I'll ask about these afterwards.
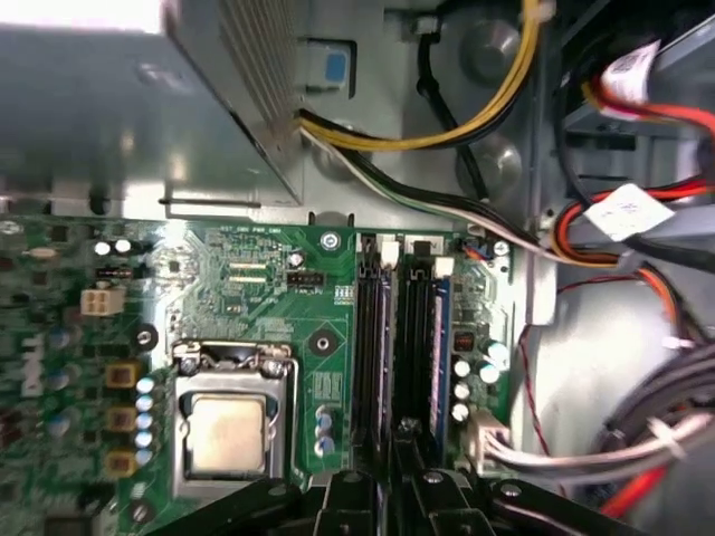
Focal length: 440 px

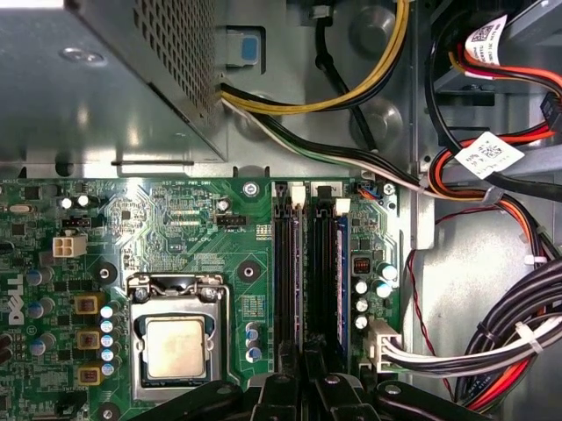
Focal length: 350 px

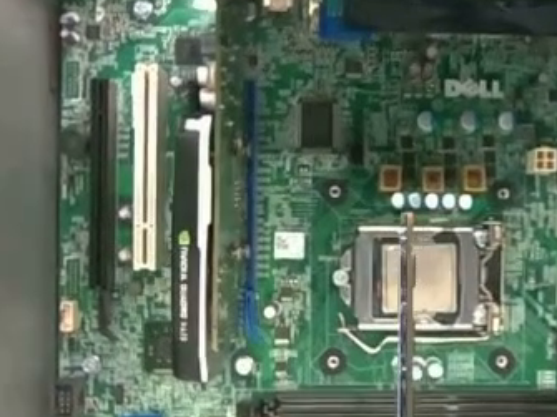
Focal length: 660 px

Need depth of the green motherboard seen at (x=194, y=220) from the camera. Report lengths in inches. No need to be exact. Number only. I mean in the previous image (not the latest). 7
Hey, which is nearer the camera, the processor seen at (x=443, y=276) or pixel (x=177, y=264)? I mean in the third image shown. pixel (x=177, y=264)
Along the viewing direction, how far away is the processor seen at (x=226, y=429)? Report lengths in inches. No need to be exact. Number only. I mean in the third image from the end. 7
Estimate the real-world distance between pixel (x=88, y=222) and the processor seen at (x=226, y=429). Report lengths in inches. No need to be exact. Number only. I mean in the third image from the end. 4
